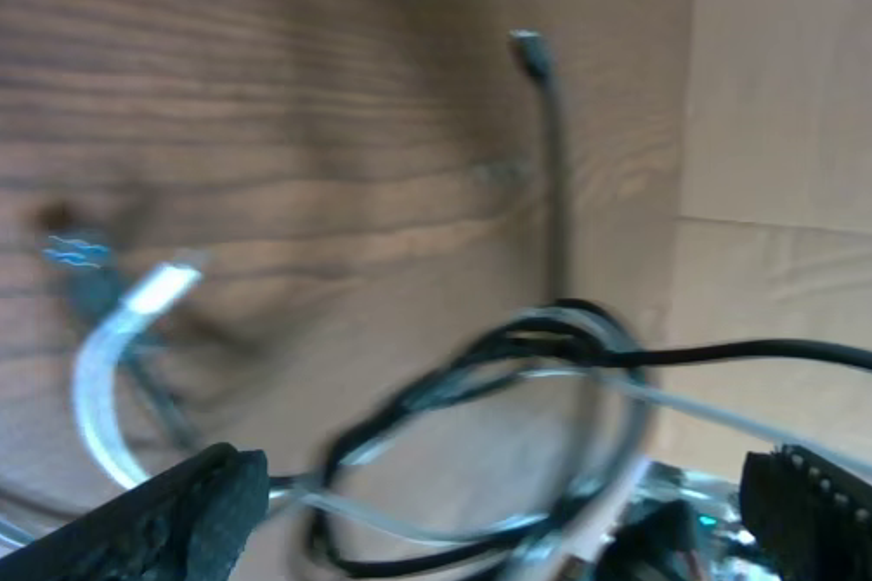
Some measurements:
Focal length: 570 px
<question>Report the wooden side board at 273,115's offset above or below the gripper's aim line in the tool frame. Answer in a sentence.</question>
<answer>Measured in the wrist cam image, the wooden side board at 273,115's vertical distance from the end effector's aim line is 3.3 centimetres up.</answer>
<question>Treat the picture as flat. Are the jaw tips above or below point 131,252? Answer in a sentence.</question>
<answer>The jaw tips appear below point 131,252 in the picture.</answer>
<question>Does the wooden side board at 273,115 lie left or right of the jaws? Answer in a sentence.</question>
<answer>Relative to my fingers, the wooden side board at 273,115 is on my left.</answer>
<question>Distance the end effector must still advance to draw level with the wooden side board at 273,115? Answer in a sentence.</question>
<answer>The gripper's remaining advance to be level with the wooden side board at 273,115 is 15.4 centimetres.</answer>
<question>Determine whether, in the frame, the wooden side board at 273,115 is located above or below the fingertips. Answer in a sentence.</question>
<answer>In the frame, the wooden side board at 273,115 is above the fingertips.</answer>
